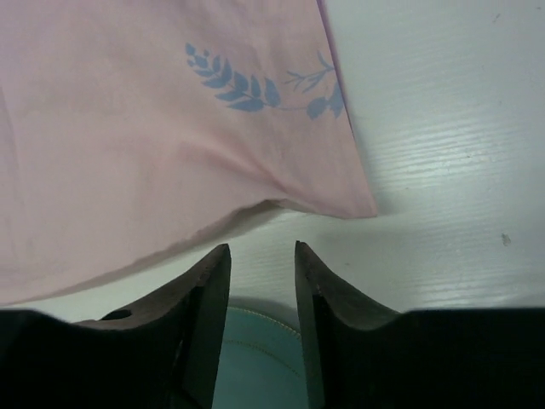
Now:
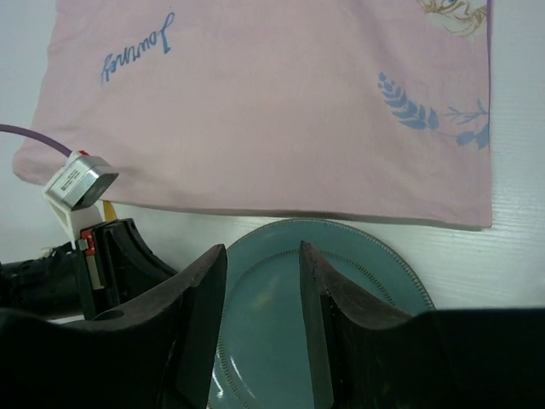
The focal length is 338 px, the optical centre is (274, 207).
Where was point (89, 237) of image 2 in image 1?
moved
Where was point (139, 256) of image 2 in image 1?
moved
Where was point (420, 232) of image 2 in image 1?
hidden
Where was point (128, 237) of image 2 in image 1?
moved
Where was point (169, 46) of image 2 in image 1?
out of view
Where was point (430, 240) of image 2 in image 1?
hidden
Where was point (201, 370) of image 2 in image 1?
on the gripper
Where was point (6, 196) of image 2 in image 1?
out of view
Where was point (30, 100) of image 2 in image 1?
out of view
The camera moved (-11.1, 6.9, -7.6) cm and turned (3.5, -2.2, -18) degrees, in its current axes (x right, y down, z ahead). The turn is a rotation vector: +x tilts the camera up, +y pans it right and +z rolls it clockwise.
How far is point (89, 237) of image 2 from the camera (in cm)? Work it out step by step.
In image 1: it moved, so can't triangulate
Estimated depth ~ 26.4 cm
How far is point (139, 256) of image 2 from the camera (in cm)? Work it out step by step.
In image 1: it moved, so can't triangulate
Estimated depth ~ 28.6 cm
